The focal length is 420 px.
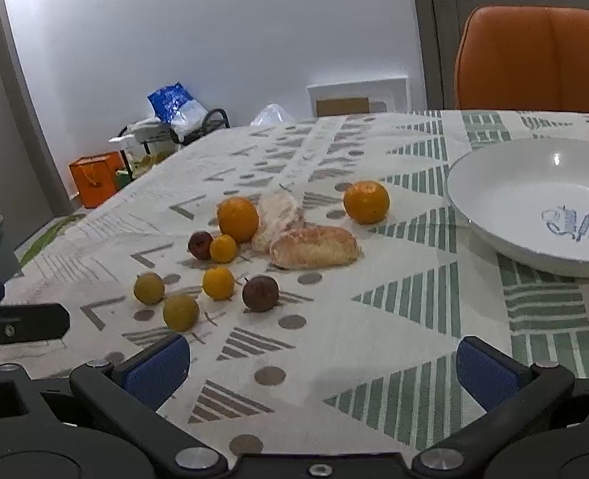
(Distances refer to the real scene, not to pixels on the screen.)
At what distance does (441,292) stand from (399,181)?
172mm

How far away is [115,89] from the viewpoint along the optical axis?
7.315 ft

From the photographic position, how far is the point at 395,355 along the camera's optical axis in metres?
0.233

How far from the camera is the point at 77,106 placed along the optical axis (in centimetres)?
239.7

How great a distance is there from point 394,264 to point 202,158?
414 mm

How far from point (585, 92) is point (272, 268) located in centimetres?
78.1

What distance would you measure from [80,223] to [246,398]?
0.401 metres

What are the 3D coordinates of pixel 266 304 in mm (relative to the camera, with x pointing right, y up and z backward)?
(-20, -45, -289)

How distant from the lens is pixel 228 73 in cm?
195.7

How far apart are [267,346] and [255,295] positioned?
0.041m

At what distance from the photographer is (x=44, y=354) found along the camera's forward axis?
0.295 m

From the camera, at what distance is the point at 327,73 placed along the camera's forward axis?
1.797 metres

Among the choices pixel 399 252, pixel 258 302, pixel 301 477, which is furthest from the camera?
pixel 399 252

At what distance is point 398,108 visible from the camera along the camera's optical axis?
174.9 cm

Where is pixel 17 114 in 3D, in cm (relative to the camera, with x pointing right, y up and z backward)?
(-186.5, 81.9, -225.6)

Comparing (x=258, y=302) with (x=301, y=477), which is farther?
(x=258, y=302)

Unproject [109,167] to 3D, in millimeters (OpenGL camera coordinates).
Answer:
(-1140, 441, -2372)

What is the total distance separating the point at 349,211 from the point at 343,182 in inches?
3.02

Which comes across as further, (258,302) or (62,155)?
(62,155)

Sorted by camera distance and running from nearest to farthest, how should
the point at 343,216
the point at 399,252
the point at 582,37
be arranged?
the point at 399,252 → the point at 343,216 → the point at 582,37

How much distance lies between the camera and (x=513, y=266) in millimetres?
272

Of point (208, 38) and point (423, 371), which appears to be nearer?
point (423, 371)

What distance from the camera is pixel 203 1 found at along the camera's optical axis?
5.849 ft
